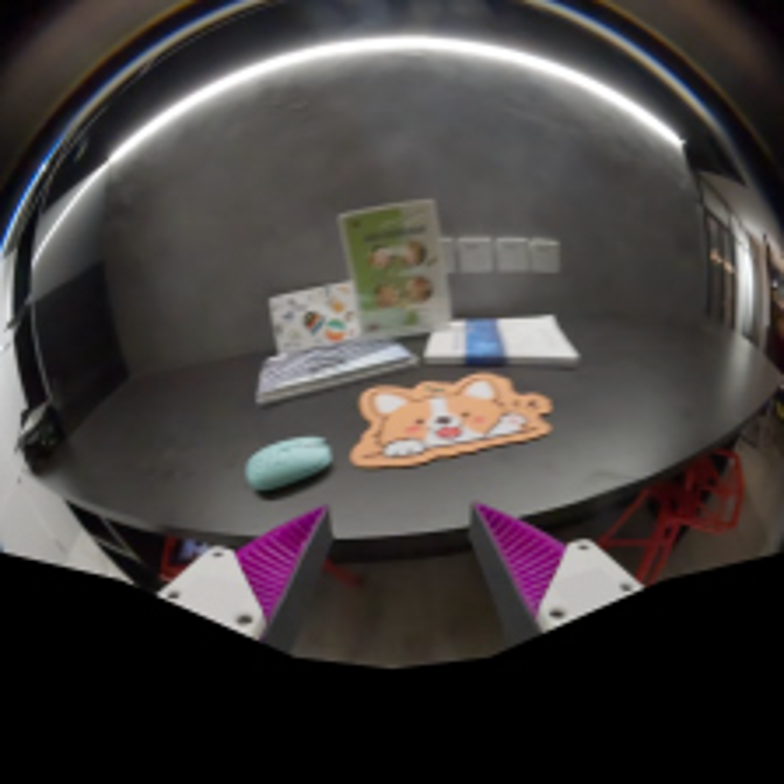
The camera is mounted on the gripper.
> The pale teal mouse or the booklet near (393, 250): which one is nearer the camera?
the pale teal mouse
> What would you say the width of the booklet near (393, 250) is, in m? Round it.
0.20m
